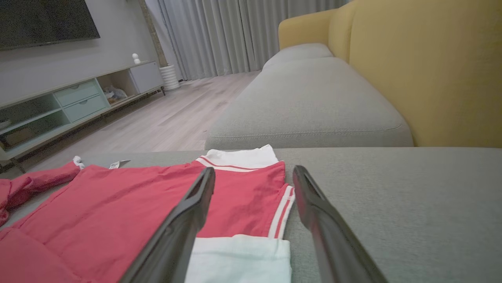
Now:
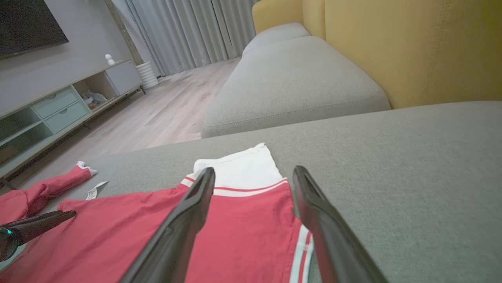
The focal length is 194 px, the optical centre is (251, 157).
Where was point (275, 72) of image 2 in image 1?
[291, 89]
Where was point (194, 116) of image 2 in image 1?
[207, 123]
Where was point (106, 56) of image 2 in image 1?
[133, 55]
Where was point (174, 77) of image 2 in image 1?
[195, 82]
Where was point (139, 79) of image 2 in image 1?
[161, 80]
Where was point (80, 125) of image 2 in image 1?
[97, 117]
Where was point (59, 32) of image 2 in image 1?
[92, 28]
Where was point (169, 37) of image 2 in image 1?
[196, 44]
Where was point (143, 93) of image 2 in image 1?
[163, 94]
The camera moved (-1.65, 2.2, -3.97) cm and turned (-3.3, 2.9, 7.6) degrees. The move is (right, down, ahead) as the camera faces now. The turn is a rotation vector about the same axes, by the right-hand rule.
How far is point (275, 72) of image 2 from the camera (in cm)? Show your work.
In image 1: (291, 89)
Lens distortion: small
Without the rotation = (291, 89) rotated by (3.3, -2.9, -7.6) degrees = (271, 73)
Parallax in x = 271 - 275 = -4 px, too small to triangulate
Depth ≈ 73.7 cm
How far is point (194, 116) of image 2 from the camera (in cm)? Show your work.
In image 1: (207, 123)
Lens distortion: small
Without the rotation = (207, 123) rotated by (3.3, -2.9, -7.6) degrees = (191, 118)
Parallax in x = 191 - 194 = -3 px, too small to triangulate
Depth ≈ 163.8 cm
